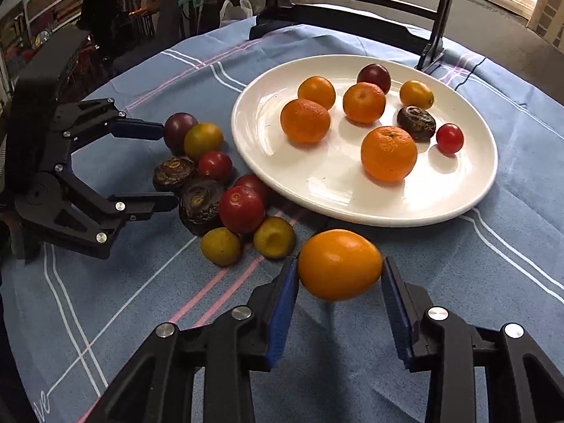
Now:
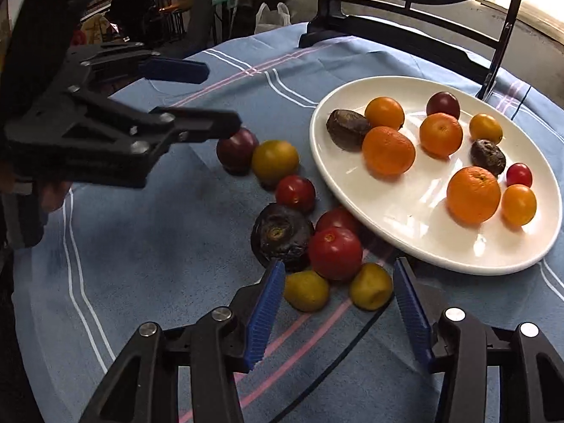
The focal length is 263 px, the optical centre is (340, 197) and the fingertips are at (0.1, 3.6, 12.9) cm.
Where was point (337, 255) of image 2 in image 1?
[241, 210]
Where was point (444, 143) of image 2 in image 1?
[365, 110]
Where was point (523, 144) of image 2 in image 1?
[460, 108]
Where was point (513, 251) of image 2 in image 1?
[433, 204]
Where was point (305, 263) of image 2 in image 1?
[218, 222]
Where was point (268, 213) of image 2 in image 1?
[191, 184]
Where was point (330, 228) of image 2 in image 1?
[235, 189]
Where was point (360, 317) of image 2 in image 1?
[269, 271]
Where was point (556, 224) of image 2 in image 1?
[488, 178]
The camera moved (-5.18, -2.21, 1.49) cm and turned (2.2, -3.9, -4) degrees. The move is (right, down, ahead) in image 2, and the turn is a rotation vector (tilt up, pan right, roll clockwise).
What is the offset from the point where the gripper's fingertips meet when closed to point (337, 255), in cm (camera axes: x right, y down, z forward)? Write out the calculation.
Match in image 1: (241, 210)
Lens distortion: too large to triangulate
Estimated depth ≈ 14.1 cm
Right of the camera = (x - centre x) * depth / focal length = (337 - 340) * 14.1 / 263 = -0.2 cm
Down from the camera = (y - centre y) * depth / focal length = (255 - 197) * 14.1 / 263 = 3.1 cm
From the fingertips = (right, down, depth) - fingertips = (-0.2, 3.1, 14.1) - (0.1, 3.6, 12.9) = (-0.3, -0.5, 1.2) cm
Between the fingers? maybe
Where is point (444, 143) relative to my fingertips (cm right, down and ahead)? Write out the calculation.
Match in image 1: (365, 110)
Lens distortion: too large to triangulate
Estimated depth ≈ 22.9 cm
Right of the camera ≈ 9.7 cm
Down from the camera ≈ -5.1 cm
From the fingertips = (right, down, depth) - fingertips = (9.7, -5.1, 22.9) - (0.1, 3.6, 12.9) = (9.6, -8.7, 10.0) cm
Between the fingers? no
